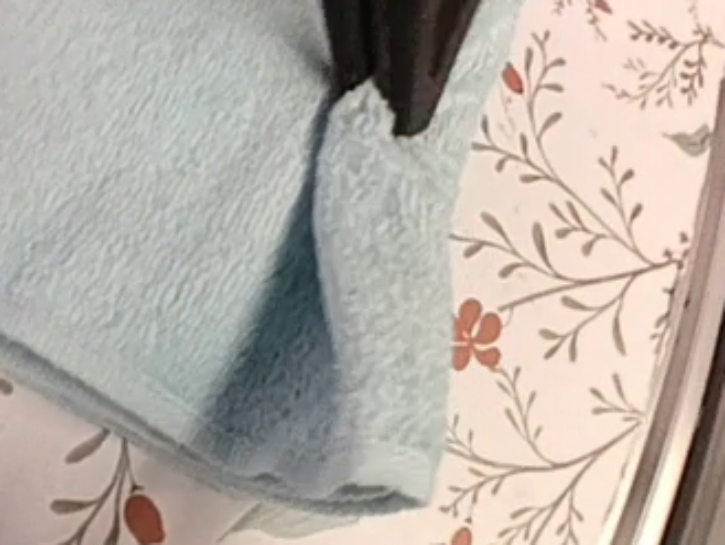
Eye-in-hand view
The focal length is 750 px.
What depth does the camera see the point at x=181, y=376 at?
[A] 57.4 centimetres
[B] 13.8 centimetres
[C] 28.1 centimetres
[B]
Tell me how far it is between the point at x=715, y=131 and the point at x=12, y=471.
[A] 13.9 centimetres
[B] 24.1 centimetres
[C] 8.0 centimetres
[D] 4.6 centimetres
[B]
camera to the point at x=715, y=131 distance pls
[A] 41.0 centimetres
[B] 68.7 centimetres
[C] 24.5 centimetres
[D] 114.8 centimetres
[C]
